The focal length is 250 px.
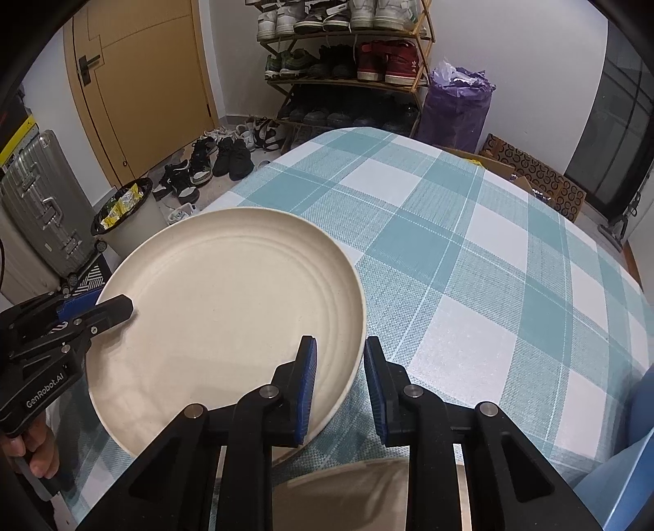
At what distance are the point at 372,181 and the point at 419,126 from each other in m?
0.607

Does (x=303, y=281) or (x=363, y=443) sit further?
(x=303, y=281)

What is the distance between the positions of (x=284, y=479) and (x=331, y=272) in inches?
5.50

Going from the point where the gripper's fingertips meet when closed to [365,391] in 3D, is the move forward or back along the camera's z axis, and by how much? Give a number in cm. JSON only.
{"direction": "forward", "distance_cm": 2.0}

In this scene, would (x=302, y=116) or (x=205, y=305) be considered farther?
(x=302, y=116)

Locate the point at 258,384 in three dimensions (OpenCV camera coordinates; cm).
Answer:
(-4.6, 5.9, 13.2)

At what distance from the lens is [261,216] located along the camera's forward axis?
19.2cm

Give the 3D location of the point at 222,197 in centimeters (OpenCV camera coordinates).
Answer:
(-13.7, -10.0, 26.0)

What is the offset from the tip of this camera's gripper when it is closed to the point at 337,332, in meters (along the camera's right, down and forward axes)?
(-0.002, -0.008, 0.015)

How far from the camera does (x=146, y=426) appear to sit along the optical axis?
0.334 ft

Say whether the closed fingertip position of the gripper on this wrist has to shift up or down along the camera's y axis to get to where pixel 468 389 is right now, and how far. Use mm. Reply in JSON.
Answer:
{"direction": "down", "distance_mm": 38}

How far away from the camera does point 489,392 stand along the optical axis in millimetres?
144

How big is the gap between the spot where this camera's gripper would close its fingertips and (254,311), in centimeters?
6.7

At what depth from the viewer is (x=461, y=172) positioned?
0.299 m

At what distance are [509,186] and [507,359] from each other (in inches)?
10.65

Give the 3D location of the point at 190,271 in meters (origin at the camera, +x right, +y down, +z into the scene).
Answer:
(-0.117, -0.010, 0.174)

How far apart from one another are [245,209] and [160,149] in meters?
1.778

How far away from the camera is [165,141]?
1224 millimetres

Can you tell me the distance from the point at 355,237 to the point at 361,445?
0.168m

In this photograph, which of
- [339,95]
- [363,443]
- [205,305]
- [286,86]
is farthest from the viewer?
[286,86]

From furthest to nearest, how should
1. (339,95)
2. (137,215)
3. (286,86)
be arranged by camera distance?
1. (286,86)
2. (339,95)
3. (137,215)

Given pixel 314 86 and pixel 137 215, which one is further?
pixel 314 86

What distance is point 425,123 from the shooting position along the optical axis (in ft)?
2.093

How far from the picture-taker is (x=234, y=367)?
5.40 inches

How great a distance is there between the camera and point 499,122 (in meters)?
0.675

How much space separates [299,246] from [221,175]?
1.153m

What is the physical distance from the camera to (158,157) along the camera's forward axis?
1.250 meters
